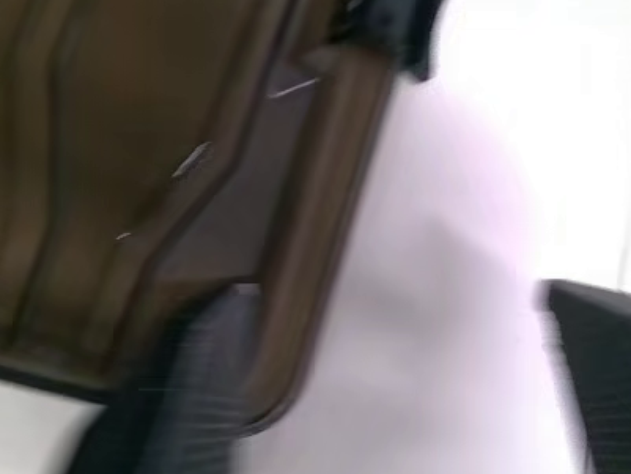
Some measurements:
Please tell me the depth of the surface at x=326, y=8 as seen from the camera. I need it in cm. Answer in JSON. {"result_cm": 13.0}
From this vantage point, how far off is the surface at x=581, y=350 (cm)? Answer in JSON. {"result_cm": 8.6}
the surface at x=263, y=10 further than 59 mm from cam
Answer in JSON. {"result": true}
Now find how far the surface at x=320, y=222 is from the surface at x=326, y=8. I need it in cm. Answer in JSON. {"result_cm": 4.4}
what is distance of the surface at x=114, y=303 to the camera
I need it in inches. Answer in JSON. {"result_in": 3.8}
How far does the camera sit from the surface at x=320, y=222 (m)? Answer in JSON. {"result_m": 0.124}
